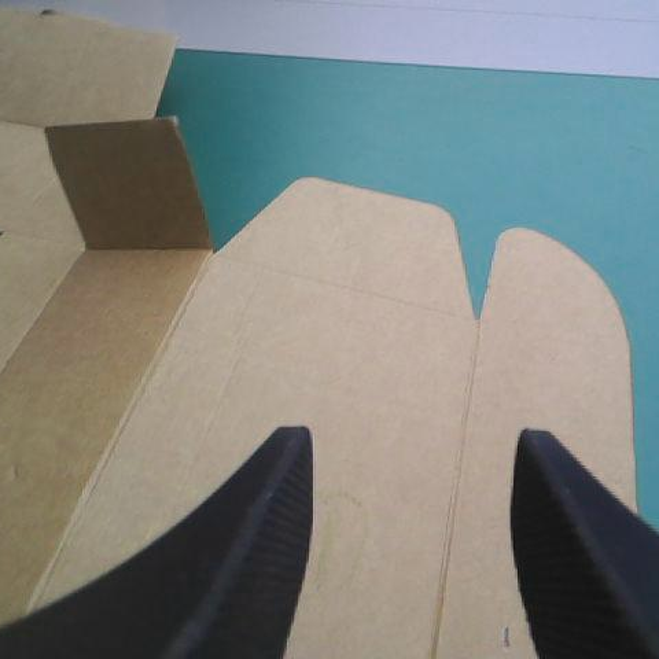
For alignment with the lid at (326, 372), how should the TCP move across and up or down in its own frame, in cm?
left 5.2; down 12.2

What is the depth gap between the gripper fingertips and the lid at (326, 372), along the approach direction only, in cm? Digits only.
27.9

